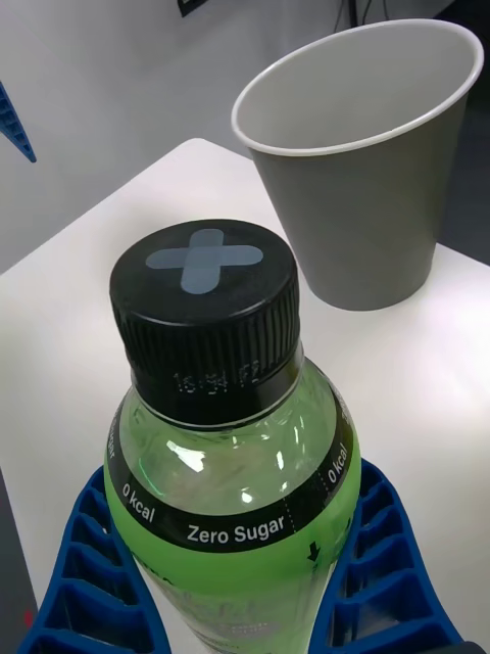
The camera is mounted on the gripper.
what is distance of the spot at pixel 169,97 to the camera
Answer in centimeters. Roughly is fine.
164 cm
For the log: distance between the spot at pixel 169,97 and the spot at pixel 455,18 in centimeters? Roughly is fine.
175 cm
Work out which of the spot at pixel 116,103 and the spot at pixel 455,18 is closer to the camera.
the spot at pixel 116,103
Do you think the spot at pixel 91,71 or the spot at pixel 397,280 is closer to the camera?
the spot at pixel 397,280
